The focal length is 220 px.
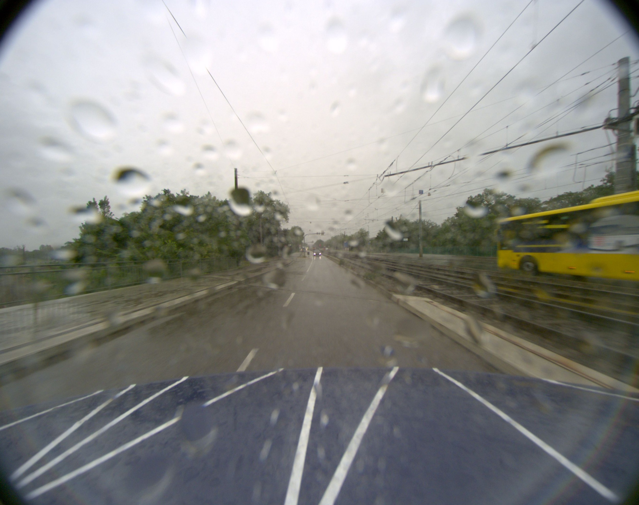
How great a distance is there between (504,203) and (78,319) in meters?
61.8

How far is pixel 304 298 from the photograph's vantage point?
8104mm

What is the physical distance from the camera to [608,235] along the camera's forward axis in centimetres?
805

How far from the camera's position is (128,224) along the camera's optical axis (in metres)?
21.0

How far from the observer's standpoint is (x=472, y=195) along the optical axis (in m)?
51.8

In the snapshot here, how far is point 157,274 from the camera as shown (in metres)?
13.4

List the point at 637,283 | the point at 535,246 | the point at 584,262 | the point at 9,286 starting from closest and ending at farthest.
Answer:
the point at 9,286 < the point at 637,283 < the point at 584,262 < the point at 535,246

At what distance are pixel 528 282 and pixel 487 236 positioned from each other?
21.8 m

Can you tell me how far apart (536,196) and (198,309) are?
6716cm

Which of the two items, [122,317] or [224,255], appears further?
[224,255]

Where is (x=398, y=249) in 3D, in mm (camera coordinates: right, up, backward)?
(20566, 1405, -59311)

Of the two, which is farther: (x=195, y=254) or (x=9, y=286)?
(x=195, y=254)

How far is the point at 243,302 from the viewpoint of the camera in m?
7.85

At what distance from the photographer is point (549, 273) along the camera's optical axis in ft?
32.6

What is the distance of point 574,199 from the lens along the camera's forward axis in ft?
165

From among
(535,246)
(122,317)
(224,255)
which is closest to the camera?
(122,317)

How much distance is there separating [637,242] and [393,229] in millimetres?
54664

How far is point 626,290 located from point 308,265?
71.3ft

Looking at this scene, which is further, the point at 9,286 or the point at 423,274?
the point at 423,274

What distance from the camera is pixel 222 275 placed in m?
16.9

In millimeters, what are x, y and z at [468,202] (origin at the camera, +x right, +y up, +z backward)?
(33952, 12069, -51576)

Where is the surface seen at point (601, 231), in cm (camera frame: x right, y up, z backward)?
(1016, 84, -813)

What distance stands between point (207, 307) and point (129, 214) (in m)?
22.1
